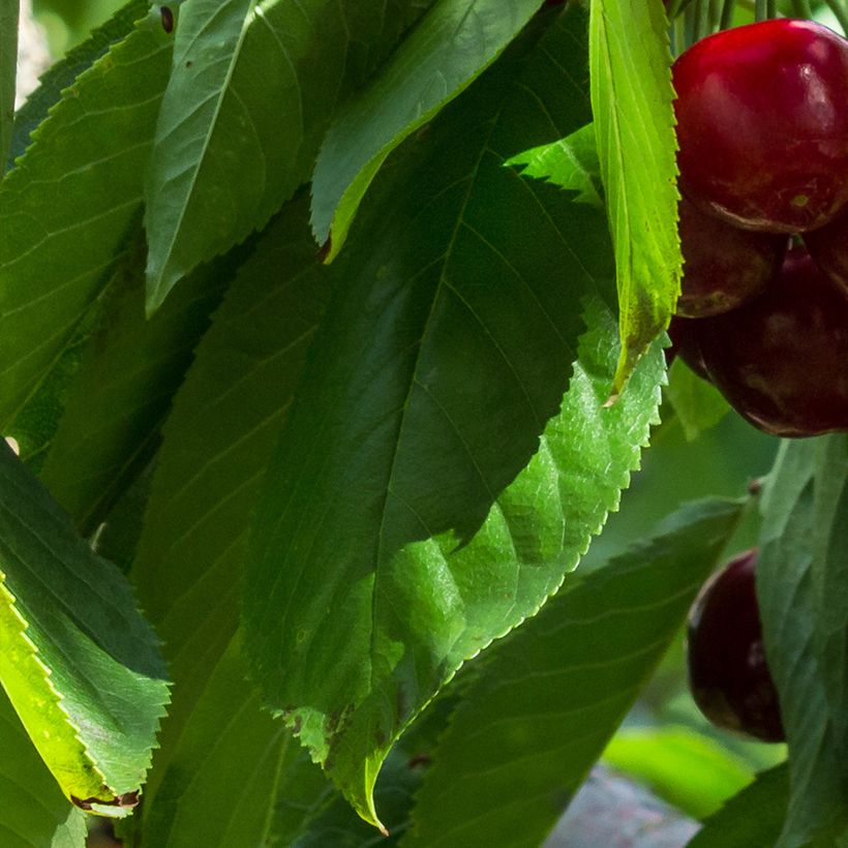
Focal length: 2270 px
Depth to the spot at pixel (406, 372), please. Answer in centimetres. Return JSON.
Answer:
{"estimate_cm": 29.8}
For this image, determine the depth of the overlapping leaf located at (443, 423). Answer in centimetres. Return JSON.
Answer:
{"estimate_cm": 29.4}
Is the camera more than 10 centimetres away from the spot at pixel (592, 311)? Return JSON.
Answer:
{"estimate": true}
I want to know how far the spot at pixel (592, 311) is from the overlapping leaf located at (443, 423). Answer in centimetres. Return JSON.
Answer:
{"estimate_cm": 2.5}
